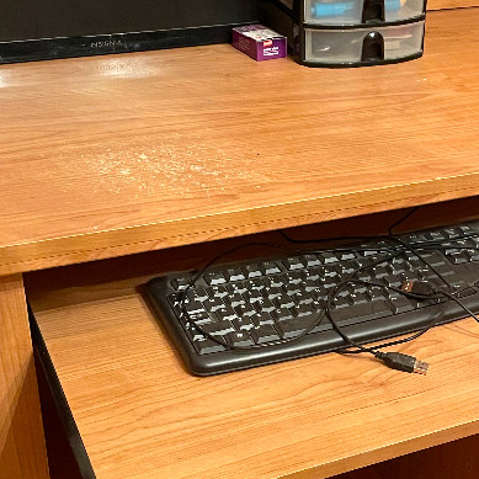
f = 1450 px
Tell me the distance from the viewpoint to the drawer unit bottom drawer. (in feet) Digits only. Answer: 5.7
Estimate the camera's range to the black keyboard. (in feet) Digits only. Answer: 4.8
Compute the norm of the vector from the black keyboard near [361, 292] to the drawer unit bottom drawer near [363, 44]. (in feet) Digits only. Answer: 1.3
